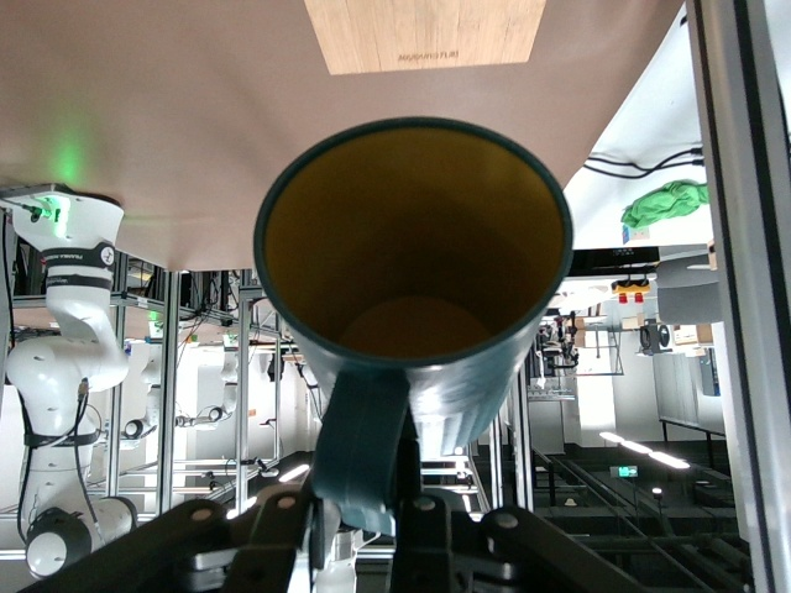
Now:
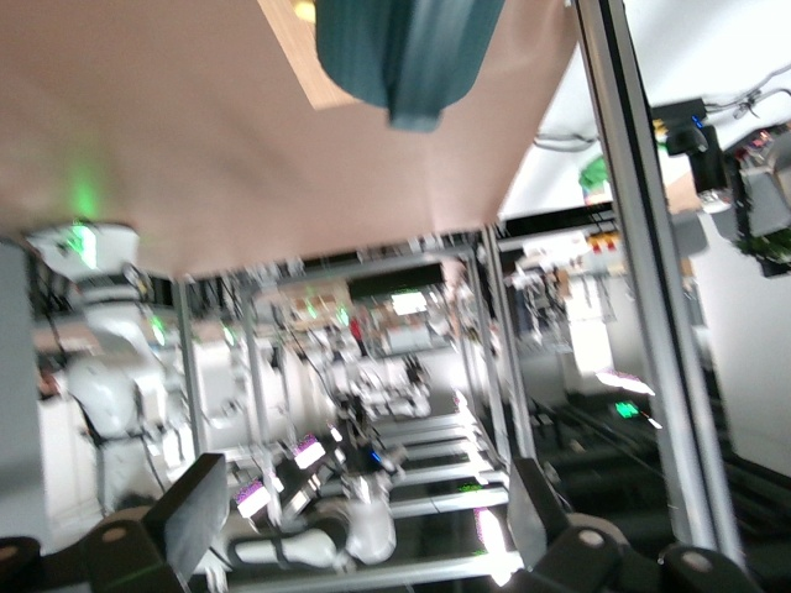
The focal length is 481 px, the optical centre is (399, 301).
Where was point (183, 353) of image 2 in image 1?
[165, 350]
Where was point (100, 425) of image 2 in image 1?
[37, 421]
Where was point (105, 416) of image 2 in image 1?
[45, 412]
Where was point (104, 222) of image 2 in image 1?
[87, 194]
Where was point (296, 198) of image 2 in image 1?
hidden
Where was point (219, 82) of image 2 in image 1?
[215, 18]
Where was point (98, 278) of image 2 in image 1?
[67, 252]
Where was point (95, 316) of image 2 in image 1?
[57, 295]
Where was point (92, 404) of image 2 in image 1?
[31, 395]
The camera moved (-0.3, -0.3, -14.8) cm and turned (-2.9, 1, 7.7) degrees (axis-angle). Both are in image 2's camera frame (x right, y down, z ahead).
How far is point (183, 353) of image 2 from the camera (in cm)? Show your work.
In image 1: (165, 350)
Lens distortion: small
Without the rotation = (165, 350) rotated by (2.9, -1, -7.7) degrees = (163, 357)
Parallax in x = 163 - 183 = -20 px
Pixels from centre = 163 - 399 = -236 px
Depth = (focal length * move right - pixels from centre * move ahead) / parallax = (481 * (-0.3) - (-236) * (-14.8)) / (-20) = (-144.3 - 3492.8) / (-20) = -3637.1 / (-20) = 181.9 cm
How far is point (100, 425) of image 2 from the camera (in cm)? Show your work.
In image 1: (37, 421)
Lens distortion: small
Without the rotation = (37, 421) rotated by (2.9, -1, -7.7) degrees = (47, 445)
Parallax in x = 47 - 100 = -53 px
Pixels from centre = 47 - 399 = -352 px
Depth = (focal length * move right - pixels from centre * move ahead) / parallax = (481 * (-0.3) - (-352) * (-14.8)) / (-53) = (-144.3 - 5209.6) / (-53) = -5353.9 / (-53) = 101.0 cm
